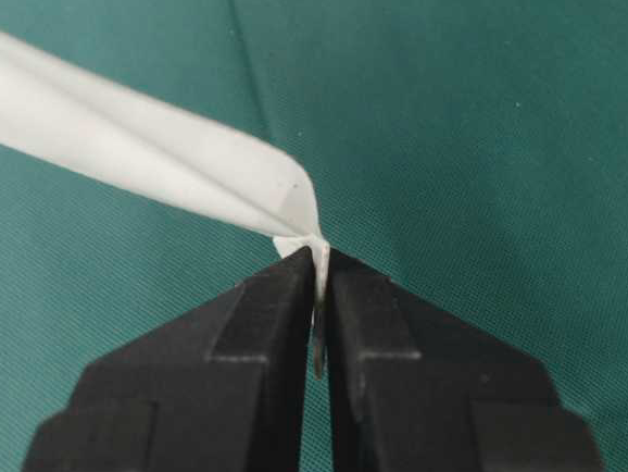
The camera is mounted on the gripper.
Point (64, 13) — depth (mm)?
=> The depth is 287 millimeters.
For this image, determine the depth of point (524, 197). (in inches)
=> 10.4 inches or so.
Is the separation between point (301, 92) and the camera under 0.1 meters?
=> no
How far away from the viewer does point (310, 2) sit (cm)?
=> 30.3 centimeters or so.
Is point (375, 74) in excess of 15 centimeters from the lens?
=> yes
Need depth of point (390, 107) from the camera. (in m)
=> About 0.282 meters from the camera.
